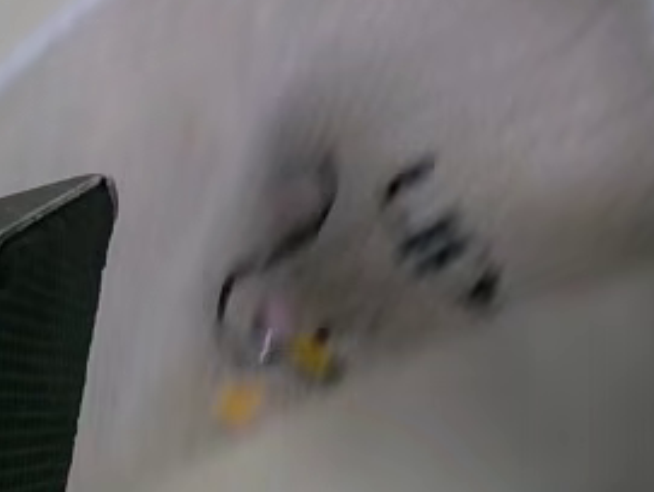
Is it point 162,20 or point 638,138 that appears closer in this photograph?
point 638,138

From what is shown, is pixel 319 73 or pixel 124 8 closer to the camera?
pixel 319 73

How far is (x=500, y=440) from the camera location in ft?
0.341

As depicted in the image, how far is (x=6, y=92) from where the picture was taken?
0.648ft

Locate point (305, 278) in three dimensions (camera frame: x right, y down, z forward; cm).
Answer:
(-0.3, 0.4, 12.0)

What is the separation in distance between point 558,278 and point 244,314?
0.045 m

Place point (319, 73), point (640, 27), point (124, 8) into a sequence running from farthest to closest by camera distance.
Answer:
point (124, 8), point (319, 73), point (640, 27)

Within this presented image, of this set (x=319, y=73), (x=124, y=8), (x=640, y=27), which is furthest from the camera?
(x=124, y=8)

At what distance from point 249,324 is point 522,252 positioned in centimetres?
4.2

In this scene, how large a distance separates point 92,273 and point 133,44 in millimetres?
73

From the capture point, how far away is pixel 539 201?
92 mm

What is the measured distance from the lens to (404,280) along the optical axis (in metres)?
0.109

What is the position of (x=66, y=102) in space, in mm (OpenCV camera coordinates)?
(-49, -27, 178)

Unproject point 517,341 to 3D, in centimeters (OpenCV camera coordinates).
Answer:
(2.0, 1.0, 10.2)

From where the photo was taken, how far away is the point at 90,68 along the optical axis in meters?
0.171

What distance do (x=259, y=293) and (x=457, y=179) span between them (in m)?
0.037

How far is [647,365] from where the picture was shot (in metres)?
0.094

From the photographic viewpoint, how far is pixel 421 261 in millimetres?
107

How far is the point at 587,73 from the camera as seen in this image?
3.38 inches

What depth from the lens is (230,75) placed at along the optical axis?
12.9 cm

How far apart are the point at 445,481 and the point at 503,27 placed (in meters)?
0.049

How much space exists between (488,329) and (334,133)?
29 mm
